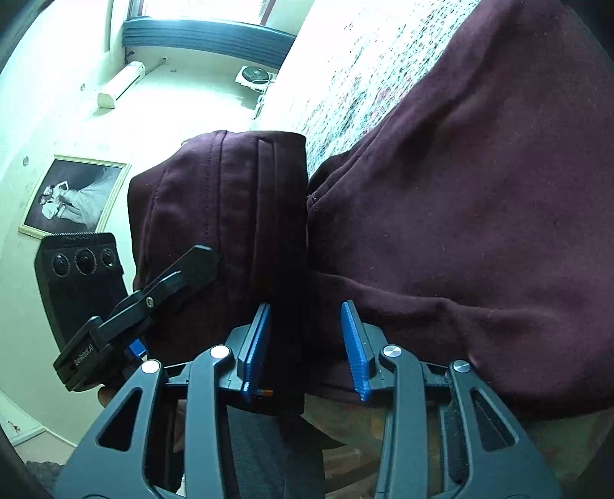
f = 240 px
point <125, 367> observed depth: 8.5 centimeters.
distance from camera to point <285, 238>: 14.6 centimeters.
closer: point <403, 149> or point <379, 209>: Point <403, 149>.
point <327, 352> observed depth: 14.7 centimeters.
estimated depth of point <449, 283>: 9.2 centimeters.
